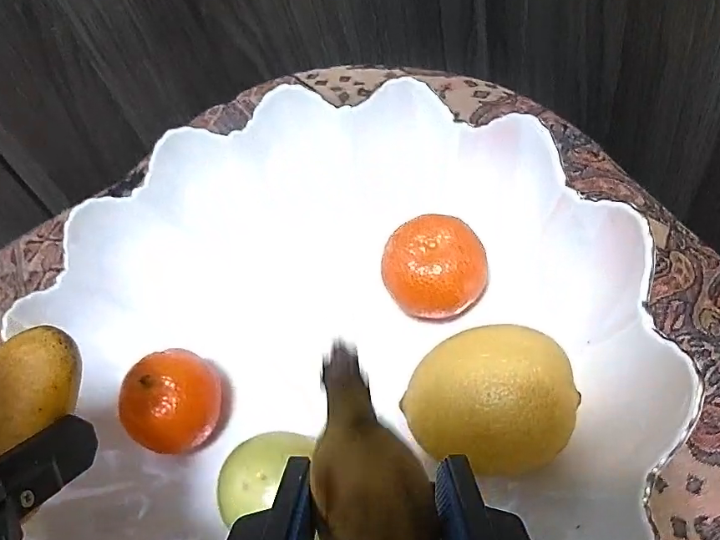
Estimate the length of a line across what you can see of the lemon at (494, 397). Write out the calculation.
Physical span ≈ 5.8 cm
Opposite edges: (416, 368), (573, 427)
Apparent span = √((573 - 416)² + (427 - 368)²) = 168 px
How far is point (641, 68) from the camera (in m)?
0.28
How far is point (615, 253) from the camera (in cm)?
17.3
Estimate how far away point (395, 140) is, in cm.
23.1
